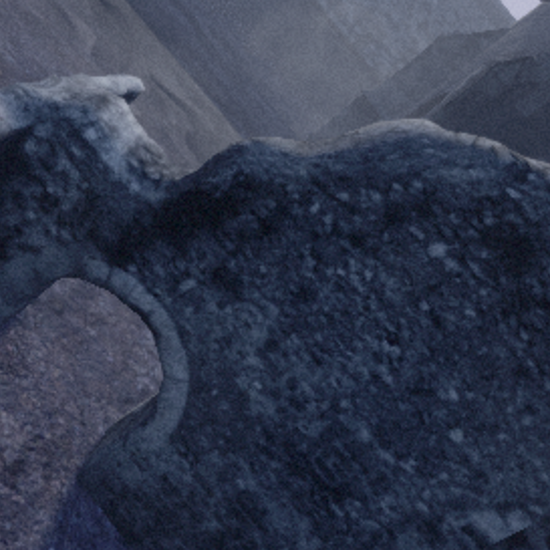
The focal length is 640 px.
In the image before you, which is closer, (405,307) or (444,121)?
(405,307)

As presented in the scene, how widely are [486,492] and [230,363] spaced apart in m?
1.78

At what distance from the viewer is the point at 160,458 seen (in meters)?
4.80

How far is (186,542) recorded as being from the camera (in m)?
4.98

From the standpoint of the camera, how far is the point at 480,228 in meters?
3.93

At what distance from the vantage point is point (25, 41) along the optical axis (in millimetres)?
8468

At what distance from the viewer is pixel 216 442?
15.4 ft

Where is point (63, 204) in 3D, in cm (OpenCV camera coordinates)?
(-144, -48, 420)

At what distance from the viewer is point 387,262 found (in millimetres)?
4080

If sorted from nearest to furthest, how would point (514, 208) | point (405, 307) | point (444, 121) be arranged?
1. point (514, 208)
2. point (405, 307)
3. point (444, 121)

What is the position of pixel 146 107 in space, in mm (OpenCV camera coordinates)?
(-2280, -2955, 10870)

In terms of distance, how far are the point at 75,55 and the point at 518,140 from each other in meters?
8.28

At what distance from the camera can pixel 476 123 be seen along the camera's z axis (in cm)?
1182

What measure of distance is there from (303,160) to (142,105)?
24.6 ft

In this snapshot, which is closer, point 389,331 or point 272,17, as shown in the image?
point 389,331

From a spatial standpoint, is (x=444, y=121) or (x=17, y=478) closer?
(x=17, y=478)

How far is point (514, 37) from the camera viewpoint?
16457 mm

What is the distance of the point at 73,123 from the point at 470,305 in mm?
2725

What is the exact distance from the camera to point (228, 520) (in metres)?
4.85

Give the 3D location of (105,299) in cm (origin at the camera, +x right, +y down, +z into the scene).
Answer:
(-177, 23, 661)

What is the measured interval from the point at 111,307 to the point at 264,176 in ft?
10.6

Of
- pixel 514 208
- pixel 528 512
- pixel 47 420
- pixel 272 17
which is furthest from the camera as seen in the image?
pixel 272 17

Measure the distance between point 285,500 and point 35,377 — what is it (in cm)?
216
